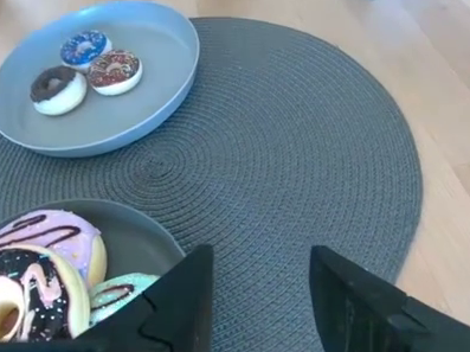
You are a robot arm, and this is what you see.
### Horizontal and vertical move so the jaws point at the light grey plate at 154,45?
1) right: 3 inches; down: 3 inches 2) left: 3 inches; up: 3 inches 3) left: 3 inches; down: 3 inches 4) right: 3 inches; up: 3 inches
2

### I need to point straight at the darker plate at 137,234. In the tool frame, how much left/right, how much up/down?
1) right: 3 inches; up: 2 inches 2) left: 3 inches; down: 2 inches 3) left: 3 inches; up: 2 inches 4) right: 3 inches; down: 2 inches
2

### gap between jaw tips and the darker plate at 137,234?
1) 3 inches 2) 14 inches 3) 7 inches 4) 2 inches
3

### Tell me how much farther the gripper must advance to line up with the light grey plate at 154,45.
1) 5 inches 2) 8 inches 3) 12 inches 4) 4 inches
3

